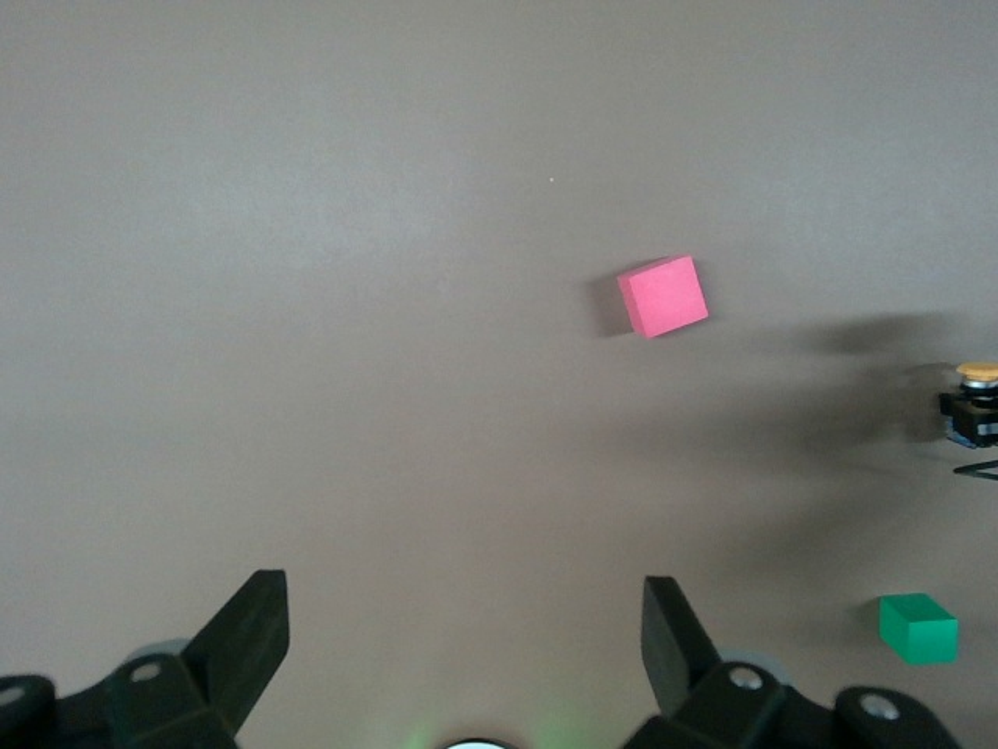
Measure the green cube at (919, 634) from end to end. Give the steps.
True size ≈ 7.3 cm
Edges: (919, 593), (919, 663)
Size in the image = 663 - 593 = 70 px
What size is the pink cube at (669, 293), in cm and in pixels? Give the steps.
True size ≈ 6.7 cm
Edges: (628, 308), (699, 284)
Size in the image = √((699 - 628)² + (308 - 284)²) = 75 px
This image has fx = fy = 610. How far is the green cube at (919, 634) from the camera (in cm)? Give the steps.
Depth = focal length × true size / size in the image = 610 × 7.3 / 70 = 63.6 cm
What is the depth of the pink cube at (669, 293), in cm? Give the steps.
Depth = focal length × true size / size in the image = 610 × 6.7 / 75 = 54.5 cm
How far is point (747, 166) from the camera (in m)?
0.583
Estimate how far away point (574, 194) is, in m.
0.591
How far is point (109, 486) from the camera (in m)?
0.657
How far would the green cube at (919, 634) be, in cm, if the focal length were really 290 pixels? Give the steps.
Depth = focal length × true size / size in the image = 290 × 7.3 / 70 = 30.2 cm
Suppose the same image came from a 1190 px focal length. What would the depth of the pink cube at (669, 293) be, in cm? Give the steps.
Depth = focal length × true size / size in the image = 1190 × 6.7 / 75 = 106.3 cm
